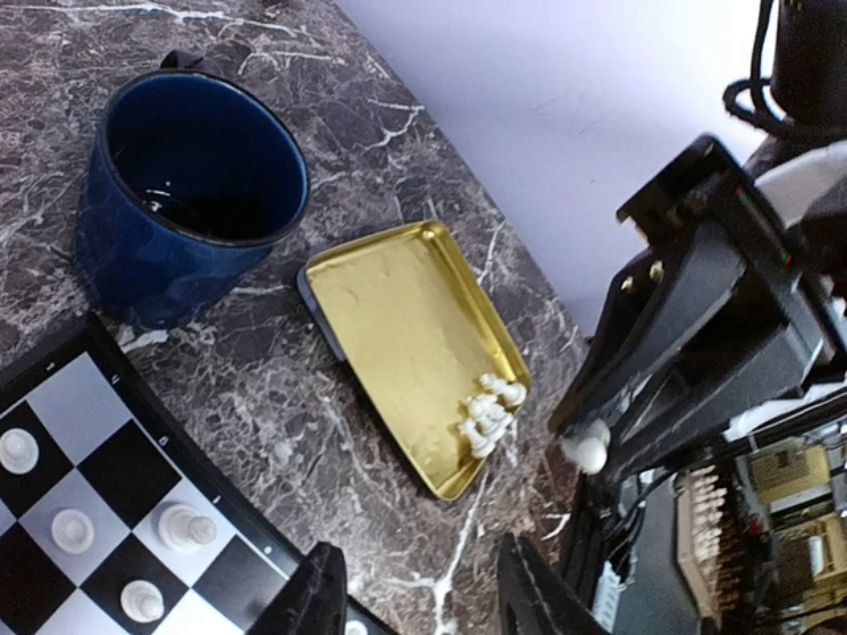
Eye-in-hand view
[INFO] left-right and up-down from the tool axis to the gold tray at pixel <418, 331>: right: 1mm, then down: 54mm
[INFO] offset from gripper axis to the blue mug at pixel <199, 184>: left: 112mm, then up: 65mm
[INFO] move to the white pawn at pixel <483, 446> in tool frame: right: 46mm, then down: 118mm, then forward: 181mm
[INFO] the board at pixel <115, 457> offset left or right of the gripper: left: 116mm
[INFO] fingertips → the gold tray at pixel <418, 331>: 241mm
